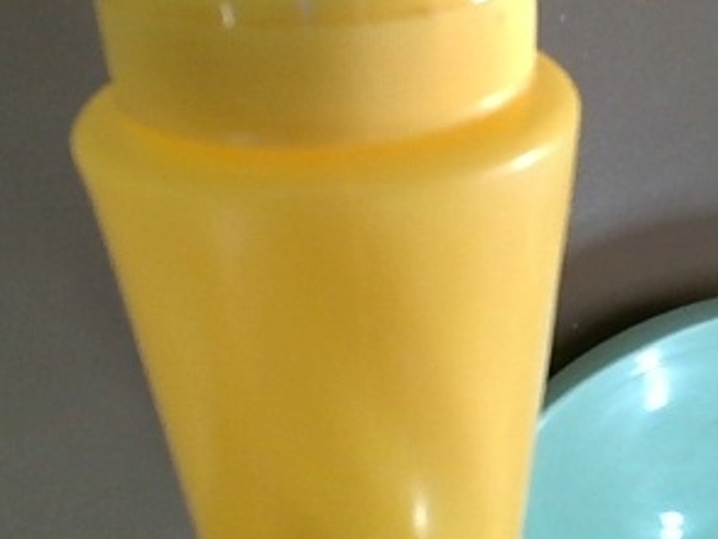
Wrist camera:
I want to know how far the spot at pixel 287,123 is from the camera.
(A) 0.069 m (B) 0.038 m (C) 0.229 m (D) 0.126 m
A
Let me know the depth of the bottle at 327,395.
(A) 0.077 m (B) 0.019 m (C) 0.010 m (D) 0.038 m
A
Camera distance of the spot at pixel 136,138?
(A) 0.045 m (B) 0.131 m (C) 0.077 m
C
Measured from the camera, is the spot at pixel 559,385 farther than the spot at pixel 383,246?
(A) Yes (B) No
A
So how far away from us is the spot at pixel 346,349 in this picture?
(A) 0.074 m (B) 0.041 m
A
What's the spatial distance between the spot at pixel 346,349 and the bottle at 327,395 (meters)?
0.005 m
